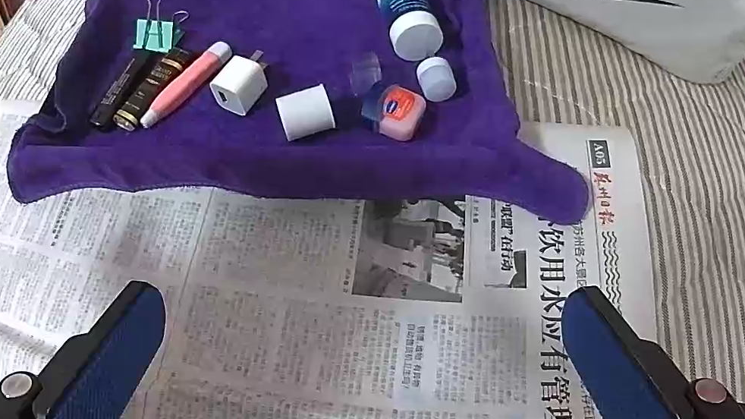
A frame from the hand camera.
If a cursor that belongs on the green binder clip sat on the pink-blue jar instead, which way would it be off, left or right?
[A] left [B] right
Answer: B
If a person described the white charger as being to the left of the blue-white bottle seen at (407, 13) here, did they get it right?
[A] no [B] yes
Answer: B
From the camera's view, which of the two is not the rightmost: the pink-blue jar or the white charger?
[A] the white charger [B] the pink-blue jar
Answer: A
Seen from the reverse side of a transparent slide of this photo, which side of the white cylinder seen at (306, 111) is the green binder clip on: left or right?
[A] left [B] right
Answer: B
From the camera's perspective, is 'to the right of the white cylinder seen at (306, 111)' a wrong description of where the pink pen-like tube is?
[A] yes [B] no
Answer: A
